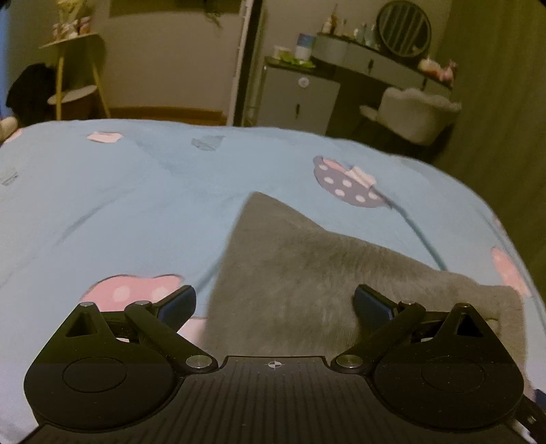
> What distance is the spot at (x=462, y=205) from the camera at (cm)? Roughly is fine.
46 cm.
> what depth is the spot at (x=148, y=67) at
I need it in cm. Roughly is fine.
136 cm.
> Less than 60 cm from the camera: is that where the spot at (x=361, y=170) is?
Yes.
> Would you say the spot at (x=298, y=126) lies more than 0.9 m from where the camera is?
Yes.
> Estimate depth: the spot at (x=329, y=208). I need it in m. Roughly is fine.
0.35 m.
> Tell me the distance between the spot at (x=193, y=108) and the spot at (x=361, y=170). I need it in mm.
1552 mm.
